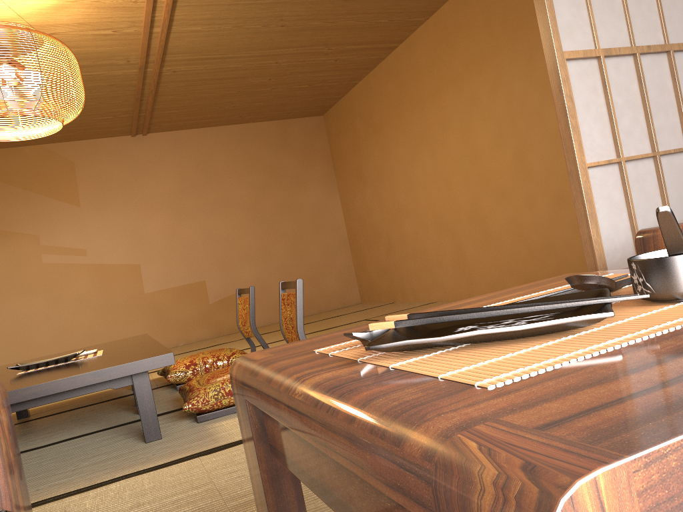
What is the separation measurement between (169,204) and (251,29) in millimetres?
2887

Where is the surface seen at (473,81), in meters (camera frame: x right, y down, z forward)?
(1.05, -1.50, 4.73)

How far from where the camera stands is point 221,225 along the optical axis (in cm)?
713

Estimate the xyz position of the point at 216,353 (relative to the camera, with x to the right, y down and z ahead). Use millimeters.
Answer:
(-819, 558, 3875)

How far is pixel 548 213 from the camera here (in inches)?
167

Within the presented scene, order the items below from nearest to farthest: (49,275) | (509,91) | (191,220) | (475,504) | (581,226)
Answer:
1. (475,504)
2. (581,226)
3. (509,91)
4. (49,275)
5. (191,220)

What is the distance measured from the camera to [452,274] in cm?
556

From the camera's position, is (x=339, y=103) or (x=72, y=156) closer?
(x=72, y=156)

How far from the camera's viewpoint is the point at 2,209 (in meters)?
6.30

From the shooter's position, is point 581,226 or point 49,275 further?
point 49,275

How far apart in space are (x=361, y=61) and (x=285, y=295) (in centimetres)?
351

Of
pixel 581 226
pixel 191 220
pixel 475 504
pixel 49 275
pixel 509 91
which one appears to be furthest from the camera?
pixel 191 220

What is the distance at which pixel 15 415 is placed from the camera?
407 centimetres

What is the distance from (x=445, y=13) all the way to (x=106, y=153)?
4.06 meters

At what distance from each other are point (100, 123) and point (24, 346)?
250 cm

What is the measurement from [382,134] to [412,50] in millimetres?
1051

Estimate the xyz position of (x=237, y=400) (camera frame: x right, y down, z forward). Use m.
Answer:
(-0.12, 0.15, 0.67)

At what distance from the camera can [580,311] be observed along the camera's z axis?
47 cm

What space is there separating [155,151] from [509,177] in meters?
4.25

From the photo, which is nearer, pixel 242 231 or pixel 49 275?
pixel 49 275

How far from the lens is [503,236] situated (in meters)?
4.75

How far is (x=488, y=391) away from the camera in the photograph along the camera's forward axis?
32cm

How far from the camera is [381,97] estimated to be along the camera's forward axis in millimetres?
6175
